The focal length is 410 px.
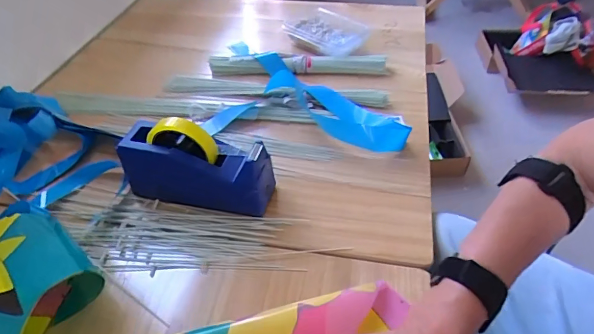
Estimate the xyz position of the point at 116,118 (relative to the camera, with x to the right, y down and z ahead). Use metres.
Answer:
(-0.331, -0.090, 0.749)

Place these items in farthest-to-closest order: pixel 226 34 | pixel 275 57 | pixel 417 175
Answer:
pixel 226 34 > pixel 275 57 > pixel 417 175

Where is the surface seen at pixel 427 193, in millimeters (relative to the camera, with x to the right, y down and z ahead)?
(190, 39, 590)

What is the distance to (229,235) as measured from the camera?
55.0cm

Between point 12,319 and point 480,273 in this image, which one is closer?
point 480,273

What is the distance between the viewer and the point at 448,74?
1409 mm

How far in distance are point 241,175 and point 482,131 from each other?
110.1 cm

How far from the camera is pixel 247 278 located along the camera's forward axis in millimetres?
514

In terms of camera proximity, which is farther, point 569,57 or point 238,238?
point 569,57

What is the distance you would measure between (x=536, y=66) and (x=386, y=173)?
115.7cm

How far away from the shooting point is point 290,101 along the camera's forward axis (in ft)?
2.423

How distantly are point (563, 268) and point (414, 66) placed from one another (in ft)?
1.603

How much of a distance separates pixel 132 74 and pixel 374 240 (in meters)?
0.673

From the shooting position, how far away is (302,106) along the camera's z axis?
738 mm

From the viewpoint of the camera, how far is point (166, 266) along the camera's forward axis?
1.732 ft

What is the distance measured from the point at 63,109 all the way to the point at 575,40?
5.176ft

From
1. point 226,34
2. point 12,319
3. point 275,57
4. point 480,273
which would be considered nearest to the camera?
point 480,273

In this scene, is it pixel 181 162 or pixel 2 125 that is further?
pixel 2 125

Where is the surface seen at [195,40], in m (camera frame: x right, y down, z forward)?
(-0.240, -0.300, 0.960)

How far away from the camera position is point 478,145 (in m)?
1.340

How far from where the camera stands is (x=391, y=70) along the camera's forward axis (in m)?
0.814

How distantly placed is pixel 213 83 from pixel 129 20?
33.7cm

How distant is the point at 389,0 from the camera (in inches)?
103.73
